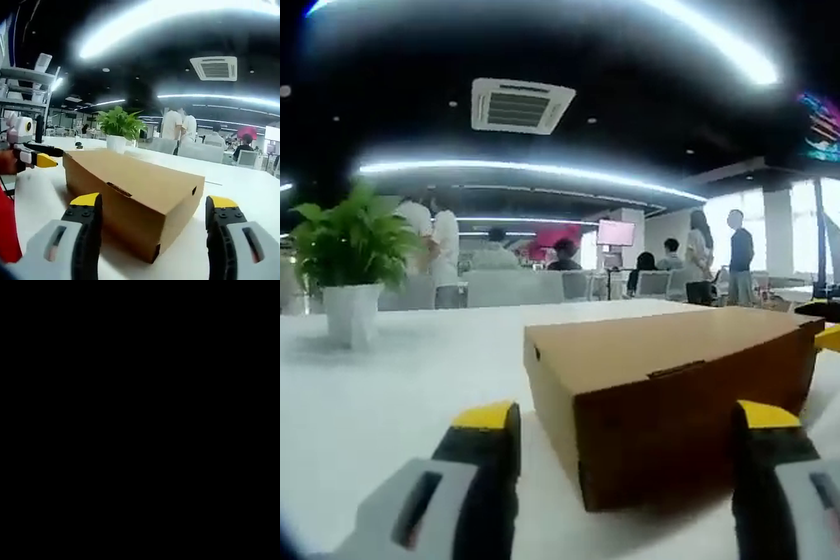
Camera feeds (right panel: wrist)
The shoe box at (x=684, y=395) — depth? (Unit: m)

0.123

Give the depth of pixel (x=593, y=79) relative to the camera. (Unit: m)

2.019

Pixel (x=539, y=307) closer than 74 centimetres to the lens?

no

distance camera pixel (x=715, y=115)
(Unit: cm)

231.8

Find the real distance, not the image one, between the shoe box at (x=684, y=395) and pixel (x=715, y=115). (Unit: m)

3.421

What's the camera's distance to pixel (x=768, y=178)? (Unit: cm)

341.6

